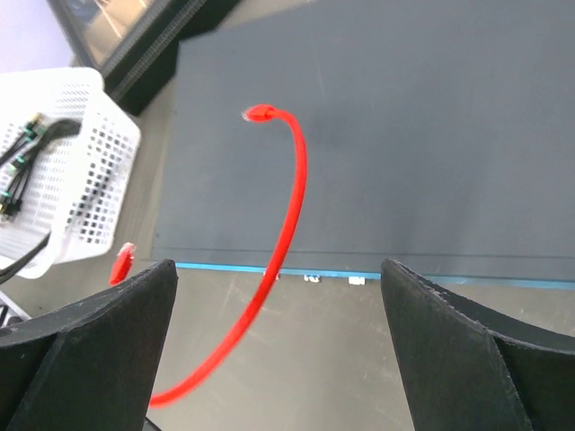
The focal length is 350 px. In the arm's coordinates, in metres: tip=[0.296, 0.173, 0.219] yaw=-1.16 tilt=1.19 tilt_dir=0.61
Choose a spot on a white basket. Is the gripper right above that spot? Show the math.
White basket: pixel (73, 172)
Spot straight below the gripper: (368, 291)
Offset right in the image: about -0.317 m
Offset up in the image: about 0.138 m
Image right, in the arm's axes = (cos(yaw), sin(yaw)) = (cos(-1.16), sin(-1.16)) = (0.399, -0.917)
Image up, in the arm's axes = (-sin(yaw), cos(yaw)) = (0.917, 0.399)
Move = offset right * image right + offset up * image up = -0.317 * (0.399, -0.917) + 0.138 * (0.917, 0.399) = (0.000, 0.346) m
New position = tip + move = (0.296, 0.173) + (0.000, 0.346) = (0.296, 0.519) m
Length of the move = sqrt(0.000^2 + 0.346^2) = 0.346 m
Lined up (within 0.02 m)? 0.346 >= 0.02, so no
